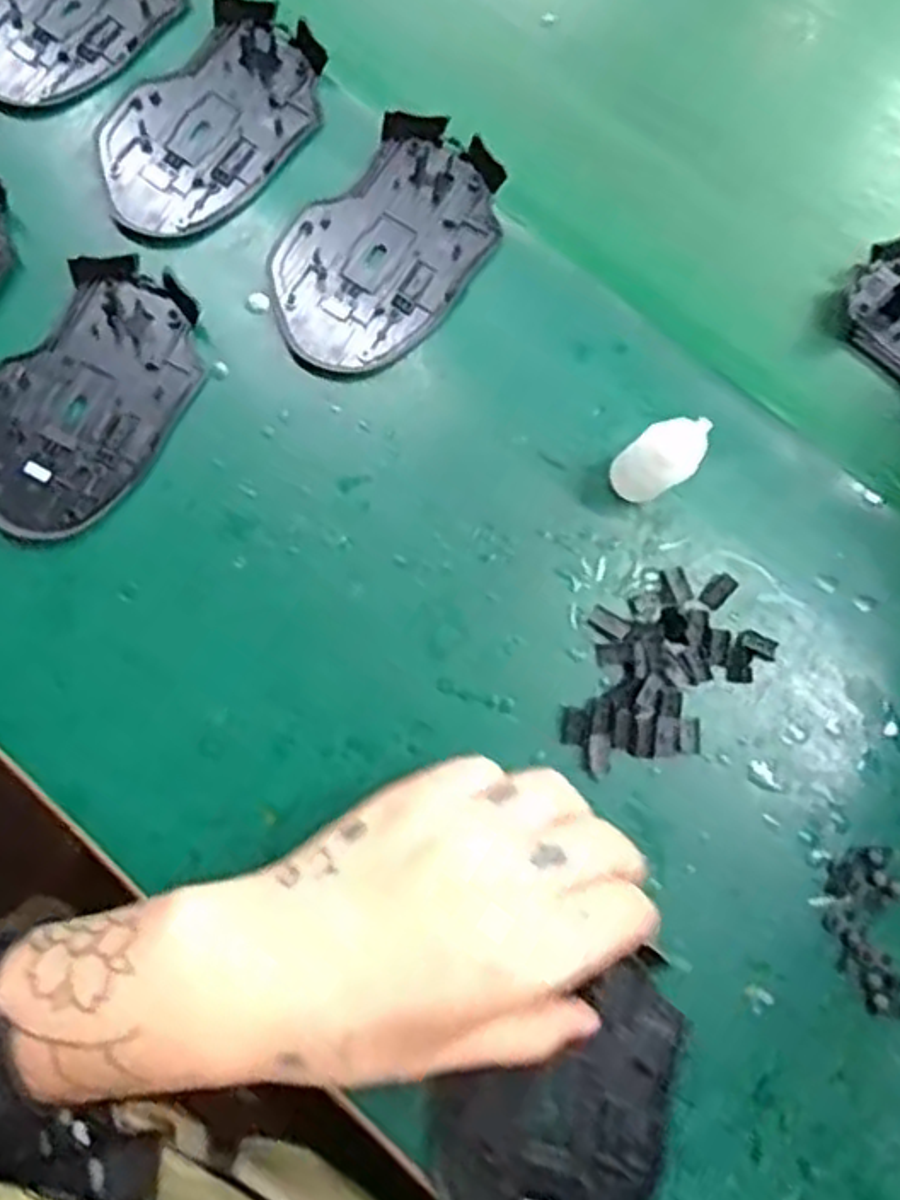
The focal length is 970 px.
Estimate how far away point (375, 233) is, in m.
0.399
